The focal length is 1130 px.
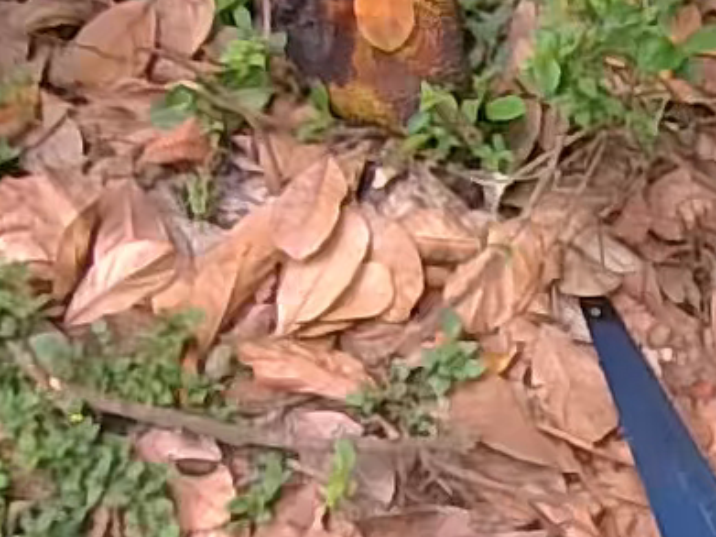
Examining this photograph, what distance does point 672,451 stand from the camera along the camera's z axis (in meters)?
0.835

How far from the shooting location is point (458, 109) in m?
0.940

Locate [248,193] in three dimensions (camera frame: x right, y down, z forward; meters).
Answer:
(-0.097, -0.070, 1.052)

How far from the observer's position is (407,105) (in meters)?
0.986

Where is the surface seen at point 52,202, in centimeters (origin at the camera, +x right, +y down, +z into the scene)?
(-25.5, -5.8, 100.7)

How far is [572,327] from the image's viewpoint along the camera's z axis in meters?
0.917

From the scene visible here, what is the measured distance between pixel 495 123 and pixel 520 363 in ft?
0.715

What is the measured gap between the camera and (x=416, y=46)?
3.177ft

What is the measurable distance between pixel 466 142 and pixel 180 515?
0.370 m

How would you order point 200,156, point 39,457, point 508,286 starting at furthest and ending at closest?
point 200,156, point 508,286, point 39,457

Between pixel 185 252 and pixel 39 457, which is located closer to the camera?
pixel 39 457

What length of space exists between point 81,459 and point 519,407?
31.9cm

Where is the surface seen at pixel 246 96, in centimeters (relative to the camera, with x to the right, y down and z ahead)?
(-10.0, -15.9, 105.5)

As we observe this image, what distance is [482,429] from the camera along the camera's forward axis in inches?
33.76

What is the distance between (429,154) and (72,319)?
31.9cm

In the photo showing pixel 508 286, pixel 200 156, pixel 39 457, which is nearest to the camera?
pixel 39 457

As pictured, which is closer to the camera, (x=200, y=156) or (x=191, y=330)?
(x=191, y=330)

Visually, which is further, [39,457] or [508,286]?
[508,286]

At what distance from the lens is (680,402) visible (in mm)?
869

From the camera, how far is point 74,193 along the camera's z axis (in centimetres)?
100.6

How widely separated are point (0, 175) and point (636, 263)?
0.556 m

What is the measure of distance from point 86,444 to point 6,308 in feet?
0.506

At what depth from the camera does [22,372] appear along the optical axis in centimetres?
89.7
